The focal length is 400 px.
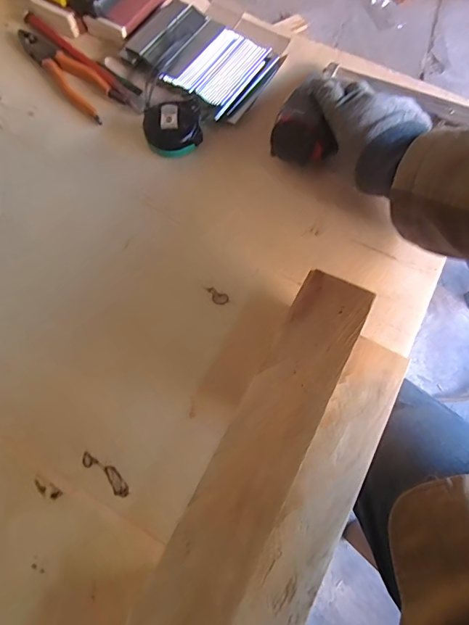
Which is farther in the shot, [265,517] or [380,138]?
[380,138]

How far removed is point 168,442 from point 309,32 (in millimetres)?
1572

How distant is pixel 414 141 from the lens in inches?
14.85

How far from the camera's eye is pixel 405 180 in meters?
0.373

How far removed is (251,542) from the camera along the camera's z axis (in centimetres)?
26.8

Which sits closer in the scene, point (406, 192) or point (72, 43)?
point (406, 192)

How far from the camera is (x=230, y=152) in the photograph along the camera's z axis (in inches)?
19.46

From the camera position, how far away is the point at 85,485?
37.8 cm

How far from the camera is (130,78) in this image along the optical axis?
0.533 m

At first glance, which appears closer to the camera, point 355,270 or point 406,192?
point 406,192

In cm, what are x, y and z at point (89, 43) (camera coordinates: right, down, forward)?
(-20.1, -37.3, 56.0)

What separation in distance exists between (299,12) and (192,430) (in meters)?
1.600

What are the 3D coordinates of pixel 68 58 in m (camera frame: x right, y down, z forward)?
(-0.220, -0.338, 0.536)

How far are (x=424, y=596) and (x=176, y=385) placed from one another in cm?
30.6

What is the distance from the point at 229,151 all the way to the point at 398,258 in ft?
0.783

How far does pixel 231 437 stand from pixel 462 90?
1538mm

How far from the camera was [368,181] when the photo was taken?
16.19 inches

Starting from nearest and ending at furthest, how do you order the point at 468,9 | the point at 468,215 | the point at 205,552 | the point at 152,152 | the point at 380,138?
the point at 205,552 → the point at 468,215 → the point at 380,138 → the point at 152,152 → the point at 468,9

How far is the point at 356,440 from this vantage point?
378 millimetres

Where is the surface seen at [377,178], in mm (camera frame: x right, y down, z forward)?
(143, -134, 403)

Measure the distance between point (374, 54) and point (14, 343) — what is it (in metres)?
1.554

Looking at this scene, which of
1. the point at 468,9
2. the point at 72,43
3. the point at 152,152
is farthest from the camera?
the point at 468,9

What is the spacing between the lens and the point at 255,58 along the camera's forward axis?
0.529 metres
